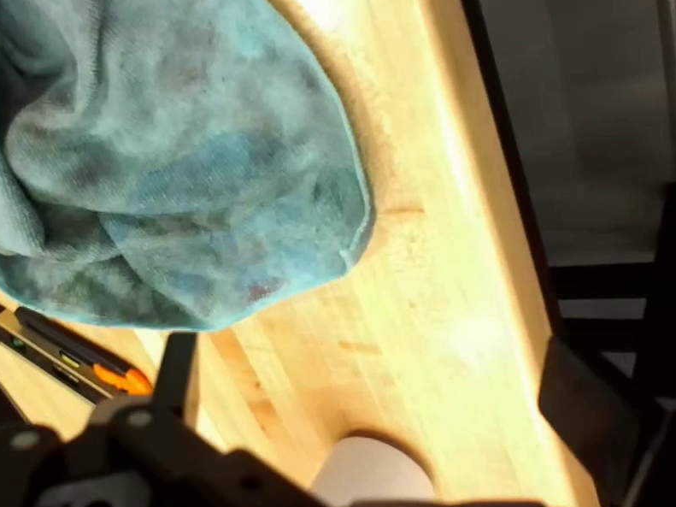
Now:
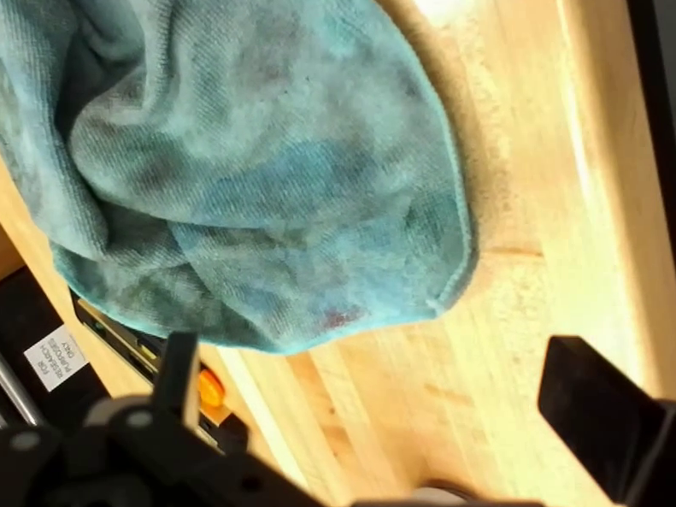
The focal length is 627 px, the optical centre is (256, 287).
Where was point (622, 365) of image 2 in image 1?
[491, 293]
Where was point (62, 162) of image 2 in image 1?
[0, 165]
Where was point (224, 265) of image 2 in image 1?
[154, 253]
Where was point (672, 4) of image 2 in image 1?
[503, 27]
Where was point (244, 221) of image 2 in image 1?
[175, 206]
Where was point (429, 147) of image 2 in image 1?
[328, 130]
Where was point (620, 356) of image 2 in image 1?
[487, 285]
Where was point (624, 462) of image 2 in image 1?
on the gripper
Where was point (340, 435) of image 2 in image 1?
[266, 408]
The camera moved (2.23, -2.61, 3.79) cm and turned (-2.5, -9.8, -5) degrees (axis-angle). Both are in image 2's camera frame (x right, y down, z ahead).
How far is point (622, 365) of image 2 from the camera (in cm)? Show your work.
Match in image 1: (491, 293)
Lens distortion: small
Corrected for the turn = (491, 293) rotated by (2.5, 9.8, 5) degrees = (623, 292)
Shift in y = 292 - 365 = -73 px
Pixels from centre = 292 - 287 = 5 px
Depth = (focal length · move down - pixels from centre · move ahead) / shift = (627 · (-2.61) - 5 · 3.79) / (-73) = (-1636.47 - 18.95) / (-73) = -1655.42 / (-73) = 22.7 cm
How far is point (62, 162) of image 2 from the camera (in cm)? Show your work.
Match in image 1: (0, 165)
Lens distortion: small
Corrected for the turn = (0, 165) rotated by (2.5, 9.8, 5) degrees = (128, 127)
Shift in x = 128 - 62 = 66 px
Pixels from centre = 128 - 256 = -128 px
Depth = (focal length · move right - pixels from centre · move ahead) / shift = (627 · 2.23 - (-128) · 3.79) / 66 = (1398.21 - (-485.12)) / 66 = 1883.33 / 66 = 28.5 cm
